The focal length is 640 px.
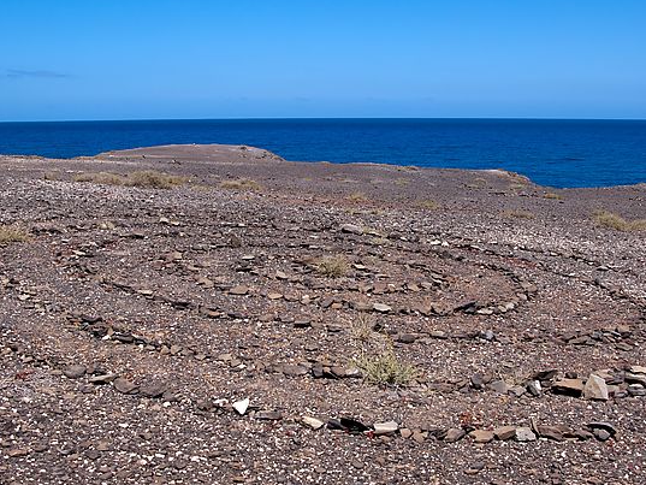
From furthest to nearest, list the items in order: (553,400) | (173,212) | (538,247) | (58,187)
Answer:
(58,187), (173,212), (538,247), (553,400)

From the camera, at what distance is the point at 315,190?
27413mm

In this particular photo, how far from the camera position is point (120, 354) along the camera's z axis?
27.5 ft

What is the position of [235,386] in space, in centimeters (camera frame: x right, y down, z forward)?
(-104, 171, 753)

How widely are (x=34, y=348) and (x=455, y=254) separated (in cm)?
969

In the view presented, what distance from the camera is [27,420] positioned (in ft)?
21.2

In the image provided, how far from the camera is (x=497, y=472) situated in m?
5.92

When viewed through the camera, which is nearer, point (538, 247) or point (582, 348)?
point (582, 348)

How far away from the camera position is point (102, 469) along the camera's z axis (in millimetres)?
5704

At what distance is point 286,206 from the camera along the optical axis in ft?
70.5

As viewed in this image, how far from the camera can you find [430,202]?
935 inches

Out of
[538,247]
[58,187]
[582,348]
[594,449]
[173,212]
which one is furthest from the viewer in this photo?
[58,187]

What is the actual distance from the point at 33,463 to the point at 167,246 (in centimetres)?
931

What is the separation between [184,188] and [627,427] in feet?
67.9

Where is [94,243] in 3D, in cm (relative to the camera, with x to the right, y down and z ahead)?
(-516, 3, 1454)

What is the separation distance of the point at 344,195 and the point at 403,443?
1975cm

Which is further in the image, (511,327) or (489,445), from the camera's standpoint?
(511,327)

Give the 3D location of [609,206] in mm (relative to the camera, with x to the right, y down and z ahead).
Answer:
(11967, -1500, 26553)

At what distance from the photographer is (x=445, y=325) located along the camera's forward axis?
400 inches

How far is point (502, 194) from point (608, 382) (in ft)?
70.9

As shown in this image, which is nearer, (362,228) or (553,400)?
(553,400)

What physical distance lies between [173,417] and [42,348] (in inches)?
105

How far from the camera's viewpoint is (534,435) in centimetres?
658
